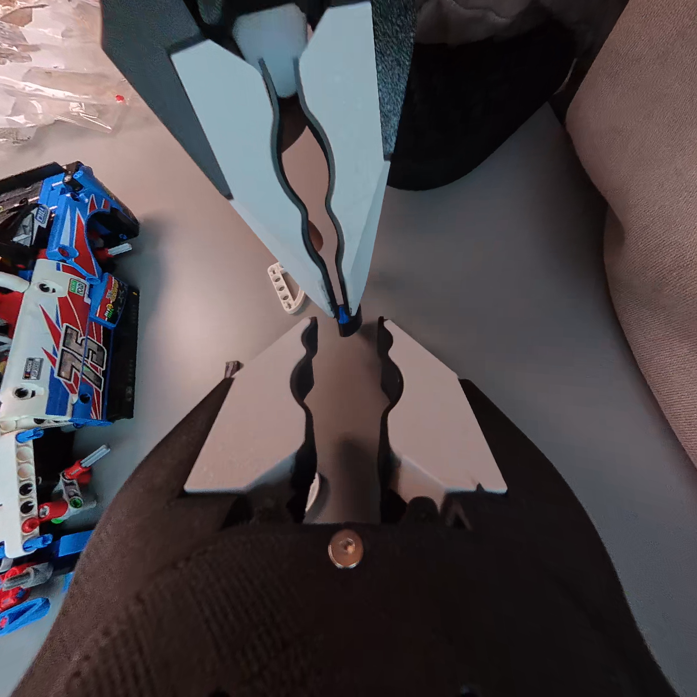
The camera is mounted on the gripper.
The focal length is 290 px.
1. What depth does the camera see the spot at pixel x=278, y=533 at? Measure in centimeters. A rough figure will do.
Estimated at 5 centimeters.
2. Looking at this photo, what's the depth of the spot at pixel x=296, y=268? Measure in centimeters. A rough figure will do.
12 centimeters or so.
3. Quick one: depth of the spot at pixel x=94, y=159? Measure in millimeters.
290 millimeters or so.
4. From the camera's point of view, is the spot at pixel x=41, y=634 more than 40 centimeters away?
no
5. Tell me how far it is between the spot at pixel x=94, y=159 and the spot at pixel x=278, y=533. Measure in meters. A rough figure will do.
Roughly 0.40 meters in a straight line.
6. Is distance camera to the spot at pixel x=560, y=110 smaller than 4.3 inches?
no
